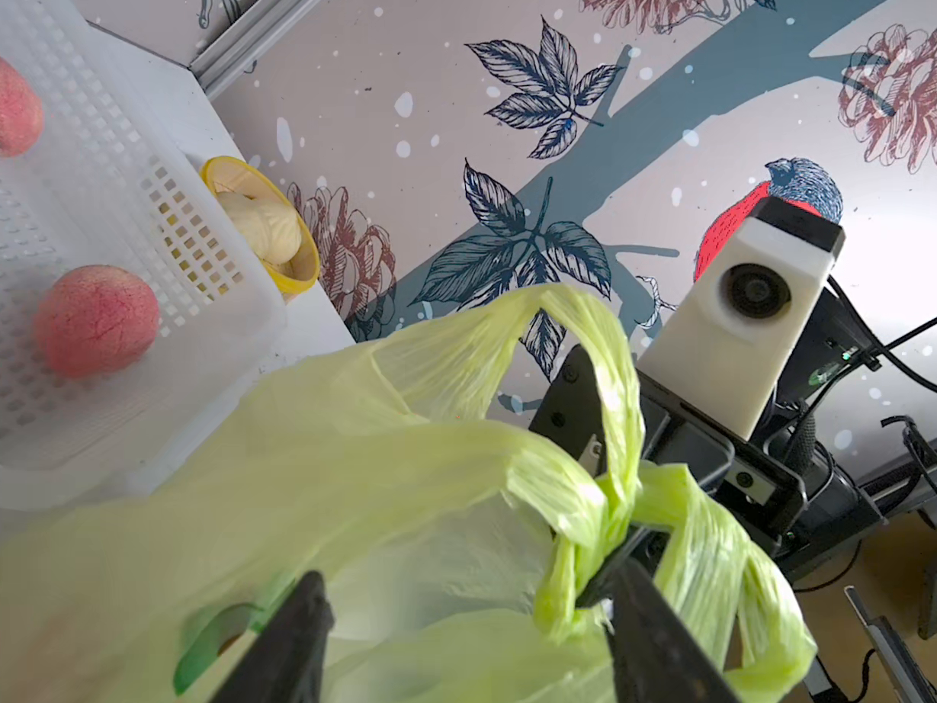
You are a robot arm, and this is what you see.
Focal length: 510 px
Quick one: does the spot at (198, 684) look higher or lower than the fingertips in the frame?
lower
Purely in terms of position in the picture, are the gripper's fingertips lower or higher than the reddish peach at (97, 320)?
lower
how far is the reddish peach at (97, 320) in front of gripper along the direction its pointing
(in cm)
21.5 centimeters
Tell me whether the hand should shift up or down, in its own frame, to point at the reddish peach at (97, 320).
down
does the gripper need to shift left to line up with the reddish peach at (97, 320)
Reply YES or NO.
YES
